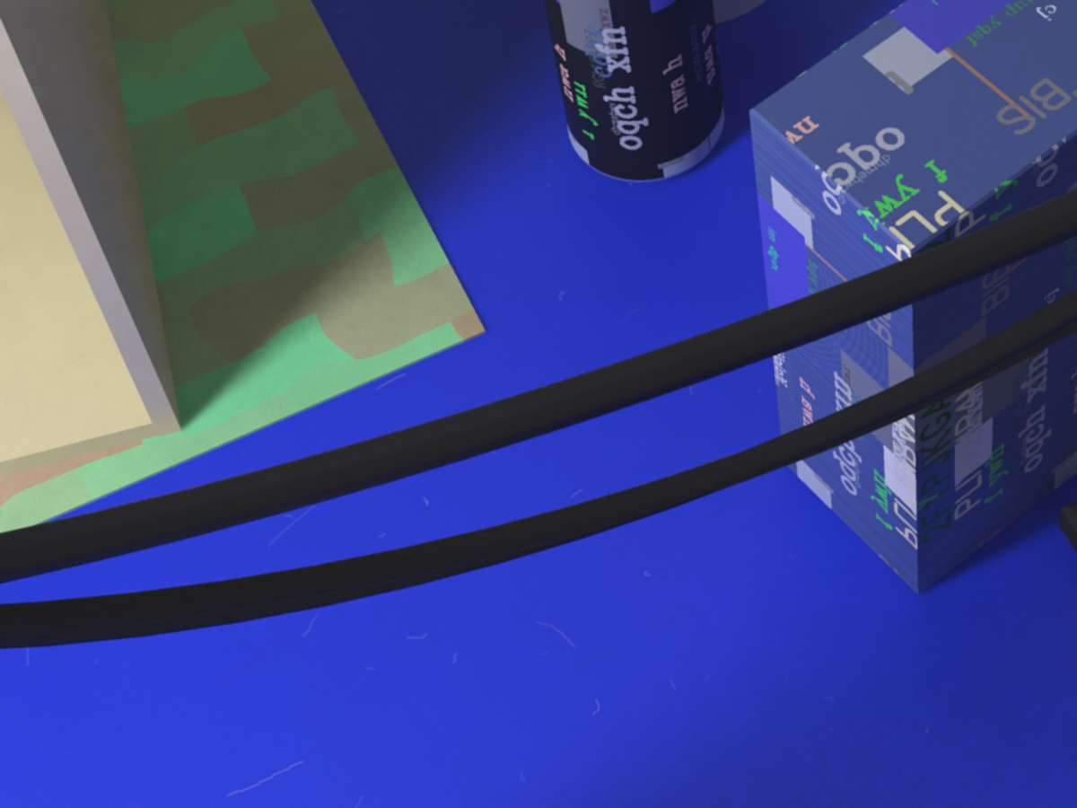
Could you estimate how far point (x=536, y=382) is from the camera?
~34.4 inches
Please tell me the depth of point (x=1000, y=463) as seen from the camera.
~31.0 inches
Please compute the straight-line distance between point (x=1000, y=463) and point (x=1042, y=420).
~0.7 inches
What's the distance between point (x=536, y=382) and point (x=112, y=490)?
~5.5 inches
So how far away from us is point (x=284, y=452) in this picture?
~34.3 inches
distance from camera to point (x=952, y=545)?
~31.7 inches
